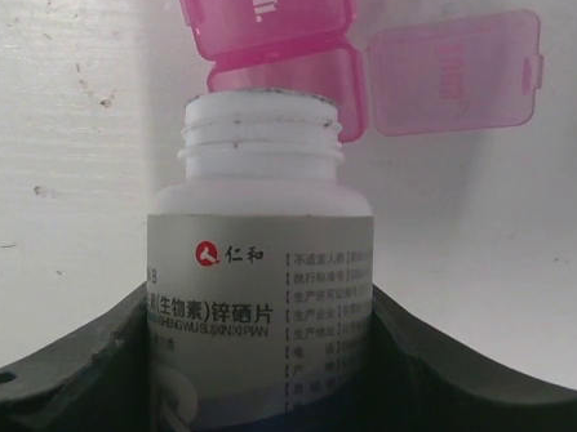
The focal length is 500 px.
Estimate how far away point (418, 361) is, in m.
0.082
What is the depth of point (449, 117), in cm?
12.7
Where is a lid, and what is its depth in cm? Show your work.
Position in the image: (462, 74)
Endpoints: (371, 82), (542, 65)
Span in the image = √((542 - 371)² + (82 - 65)²) = 172 px
True span ≈ 3.9 cm
Depth = focal length × true span / span in the image = 500 × 3.9 / 172 = 11.3 cm
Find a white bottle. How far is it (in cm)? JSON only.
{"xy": [261, 245], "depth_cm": 9.1}
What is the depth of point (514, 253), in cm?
17.8
